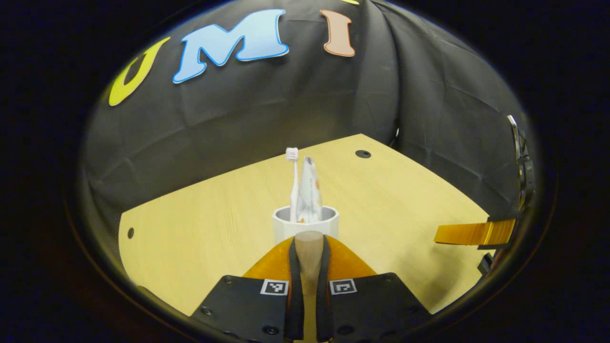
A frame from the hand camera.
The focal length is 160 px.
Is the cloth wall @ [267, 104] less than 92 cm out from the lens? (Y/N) Y.
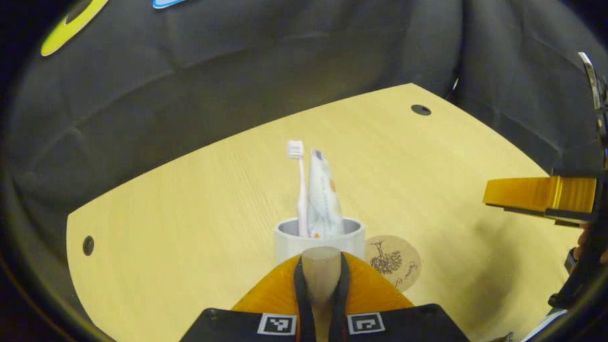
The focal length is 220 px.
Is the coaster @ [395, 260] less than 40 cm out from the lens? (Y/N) Y.
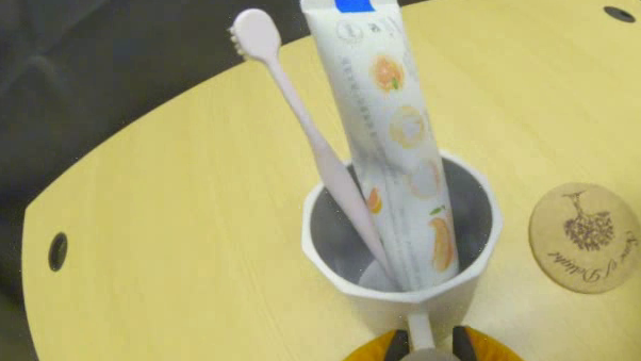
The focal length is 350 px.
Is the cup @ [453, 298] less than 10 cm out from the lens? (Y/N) N.
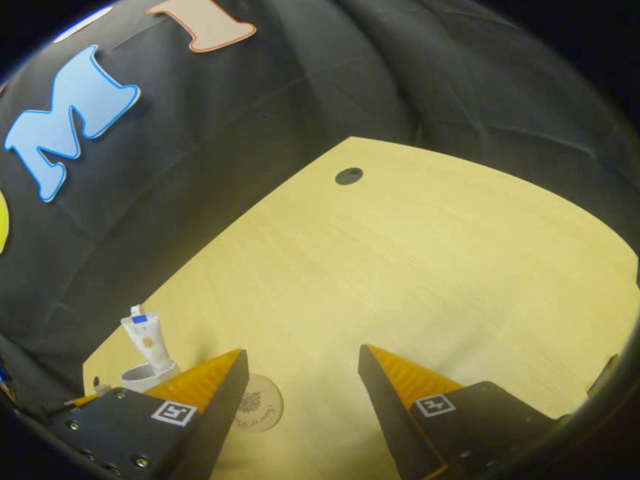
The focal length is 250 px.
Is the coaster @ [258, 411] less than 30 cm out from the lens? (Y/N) Y.
